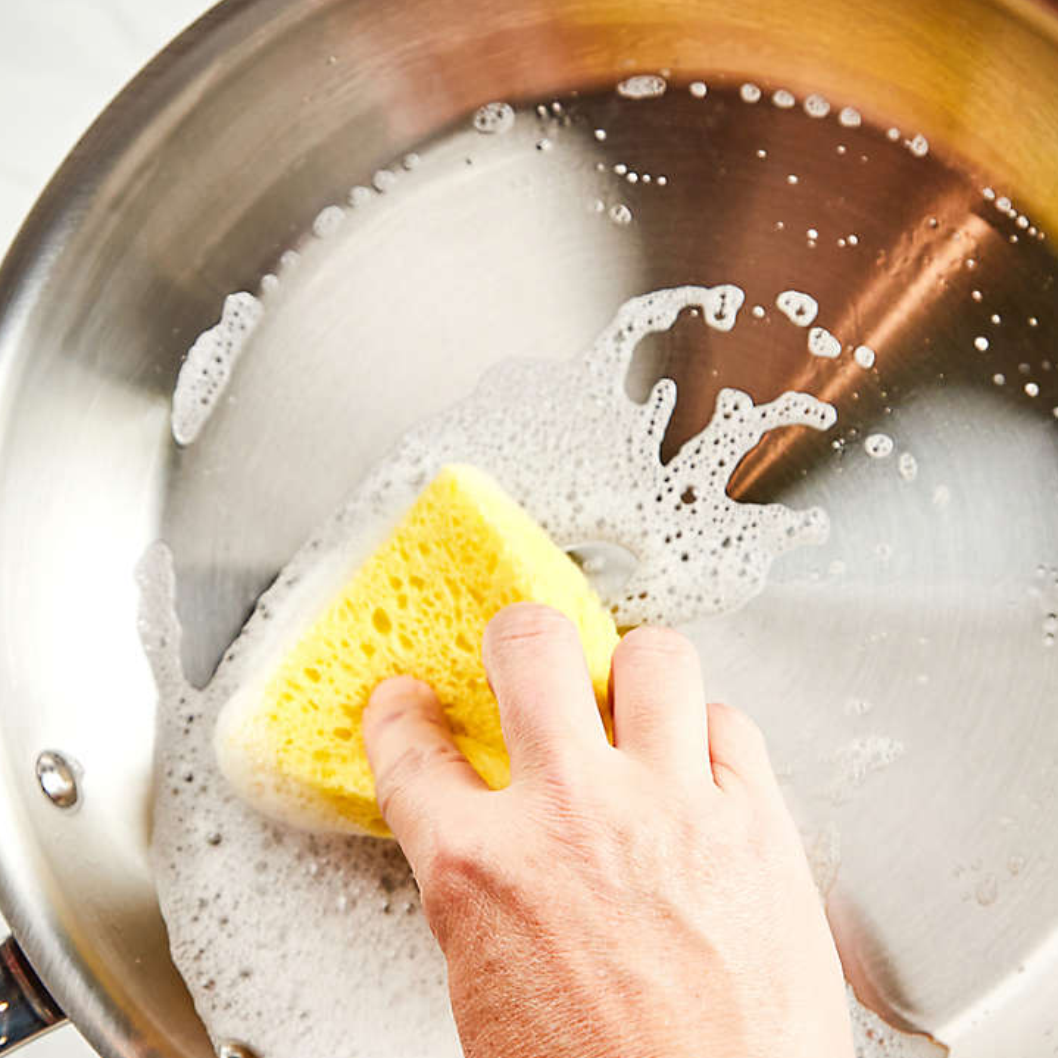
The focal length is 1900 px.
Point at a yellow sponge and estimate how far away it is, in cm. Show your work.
Position in the image: (409, 639)
Edges: (250, 795), (539, 527)
Apparent size = sqrt((539 - 250)^2 + (795 - 527)^2) = 394 px
Physical size: about 8.2 cm
Depth = focal length * physical size / apparent size = 1900 * 8.2 / 394 = 39.5 cm
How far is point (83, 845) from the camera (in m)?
0.40
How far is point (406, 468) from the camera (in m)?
0.43
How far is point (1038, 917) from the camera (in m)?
0.42
